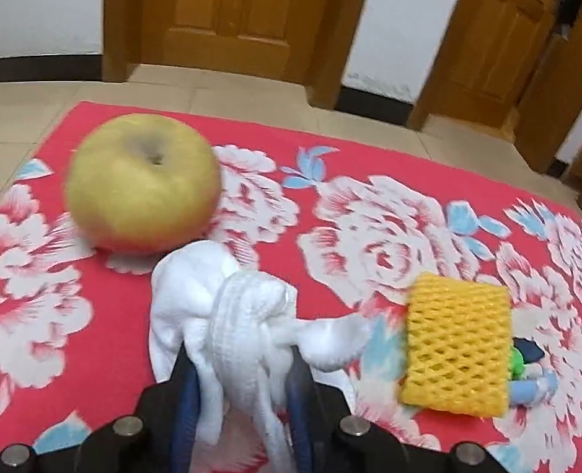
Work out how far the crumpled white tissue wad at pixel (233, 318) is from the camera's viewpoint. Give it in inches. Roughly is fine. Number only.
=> 4
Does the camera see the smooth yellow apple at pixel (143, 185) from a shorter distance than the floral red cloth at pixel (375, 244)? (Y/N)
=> Y
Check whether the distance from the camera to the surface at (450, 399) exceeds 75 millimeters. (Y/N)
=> Y
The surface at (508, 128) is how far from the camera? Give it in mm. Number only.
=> 2073
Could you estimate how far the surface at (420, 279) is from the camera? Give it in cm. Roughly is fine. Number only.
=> 20
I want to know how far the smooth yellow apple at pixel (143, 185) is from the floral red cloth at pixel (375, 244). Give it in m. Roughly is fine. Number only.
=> 0.14
